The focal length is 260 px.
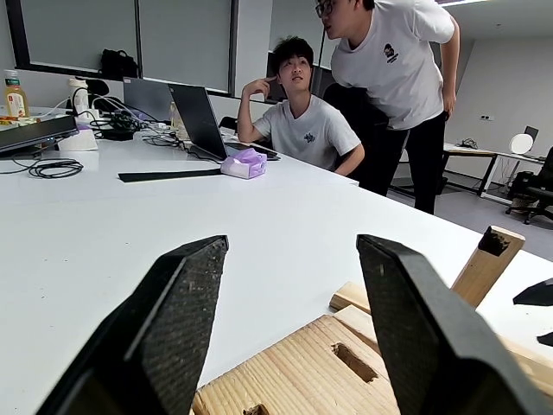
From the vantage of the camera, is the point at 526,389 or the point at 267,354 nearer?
the point at 526,389

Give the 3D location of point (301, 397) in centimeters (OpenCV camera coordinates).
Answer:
(1.1, 11.7, 17.8)

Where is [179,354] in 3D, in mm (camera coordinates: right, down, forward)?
(-26, 32, 64)

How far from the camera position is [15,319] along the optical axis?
0.231m

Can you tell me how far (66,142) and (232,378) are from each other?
0.844 meters

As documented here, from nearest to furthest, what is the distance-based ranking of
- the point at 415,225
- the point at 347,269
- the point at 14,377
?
1. the point at 14,377
2. the point at 347,269
3. the point at 415,225

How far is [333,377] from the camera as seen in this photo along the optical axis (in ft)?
0.641

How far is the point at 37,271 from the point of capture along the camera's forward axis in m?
0.288

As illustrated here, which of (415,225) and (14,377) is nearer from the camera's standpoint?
(14,377)

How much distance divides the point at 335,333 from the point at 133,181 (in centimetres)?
55.4

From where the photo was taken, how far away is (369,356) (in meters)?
0.217

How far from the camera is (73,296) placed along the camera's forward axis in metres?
0.264

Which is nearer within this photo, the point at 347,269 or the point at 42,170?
the point at 347,269

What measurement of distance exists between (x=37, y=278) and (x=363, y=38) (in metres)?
1.300

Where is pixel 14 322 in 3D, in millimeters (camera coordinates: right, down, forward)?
(-240, 88, 228)

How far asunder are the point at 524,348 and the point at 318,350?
208mm

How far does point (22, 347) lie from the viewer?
211mm

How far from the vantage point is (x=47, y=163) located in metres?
0.618

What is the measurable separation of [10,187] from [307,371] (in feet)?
2.005

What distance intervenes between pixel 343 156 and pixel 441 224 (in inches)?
27.34

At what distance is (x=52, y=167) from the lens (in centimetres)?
59.3

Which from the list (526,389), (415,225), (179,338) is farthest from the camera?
(415,225)

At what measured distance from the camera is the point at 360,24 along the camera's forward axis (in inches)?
41.20
